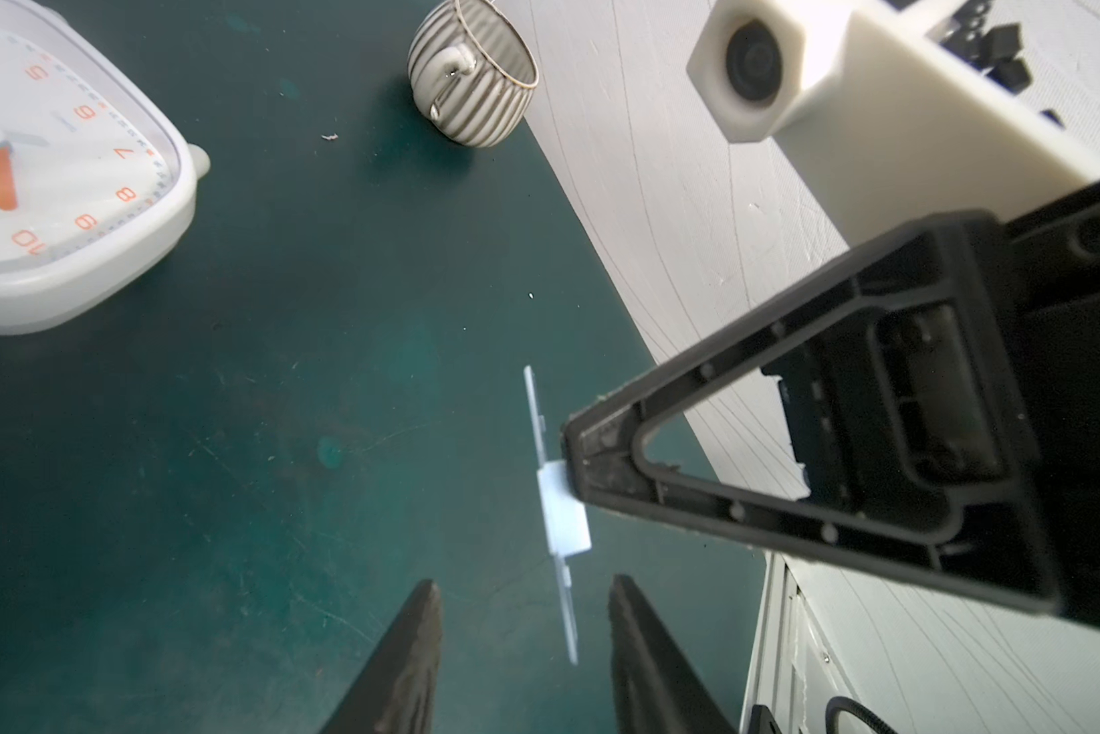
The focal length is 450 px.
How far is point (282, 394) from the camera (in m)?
0.204
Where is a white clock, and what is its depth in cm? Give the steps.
Position in the image: (43, 171)
Endpoints: (49, 9), (49, 326)
Size in pixels = 326 - 9 = 317 px
Actual size: about 10.2 cm
Depth = focal length * actual size / size in pixels = 450 * 10.2 / 317 = 14.5 cm
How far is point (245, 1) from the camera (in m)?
0.278
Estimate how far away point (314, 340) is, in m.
0.225
